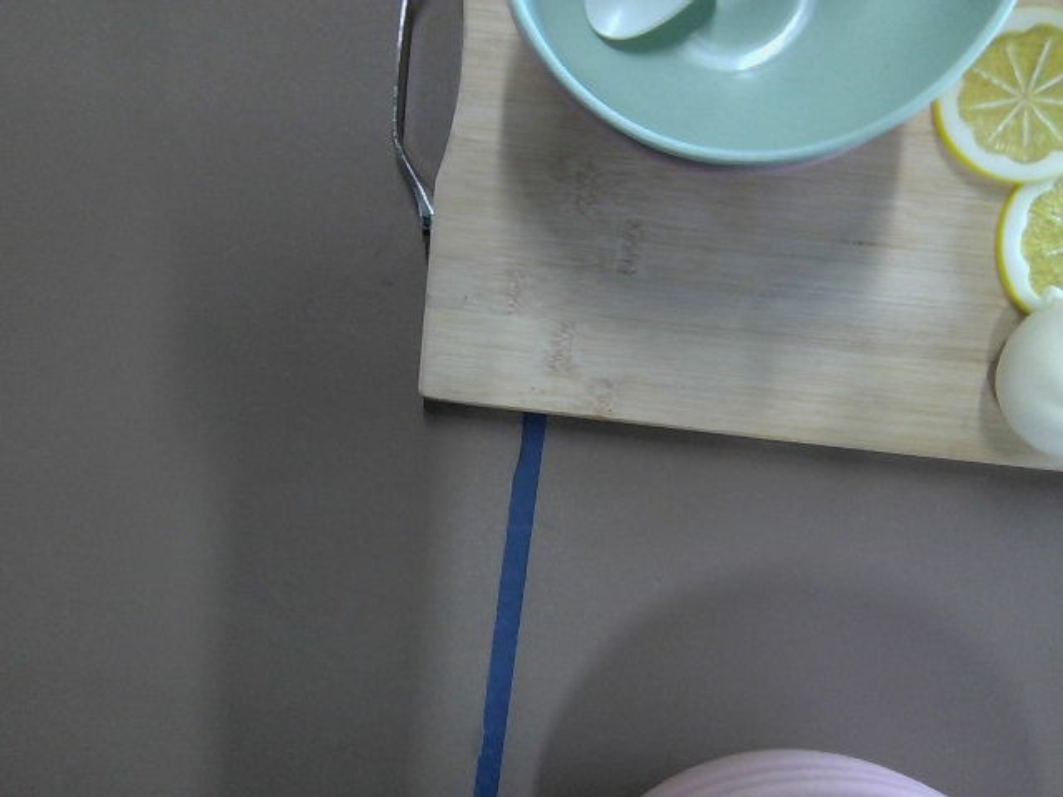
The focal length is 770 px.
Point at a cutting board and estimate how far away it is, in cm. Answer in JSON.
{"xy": [618, 281], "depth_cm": 27.6}
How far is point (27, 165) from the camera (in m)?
0.293
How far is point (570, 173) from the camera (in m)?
0.272
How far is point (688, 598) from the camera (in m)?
0.302
